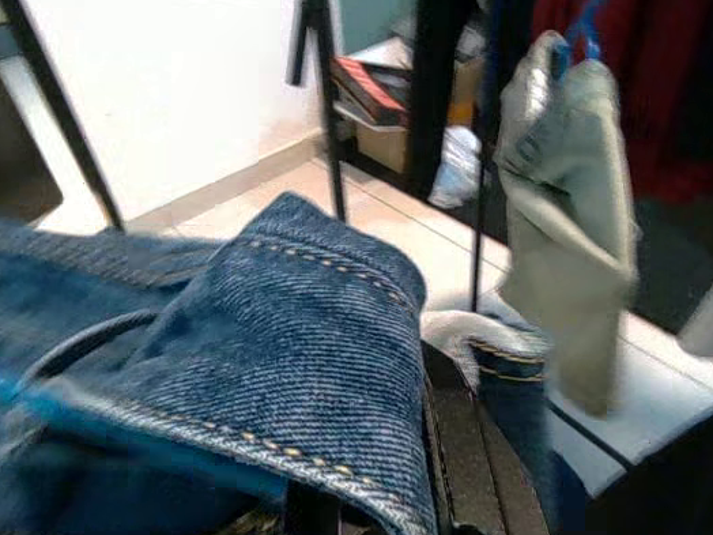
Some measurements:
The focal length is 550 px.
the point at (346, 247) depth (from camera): 3.8 inches
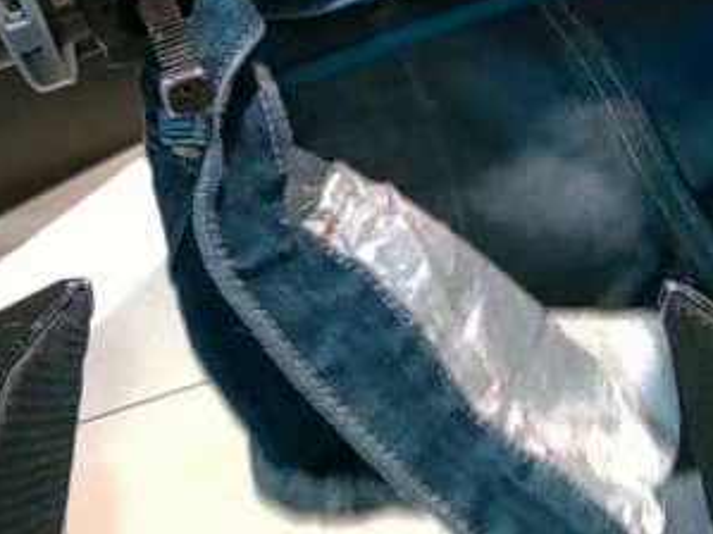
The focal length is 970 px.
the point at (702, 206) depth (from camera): 12.5 inches
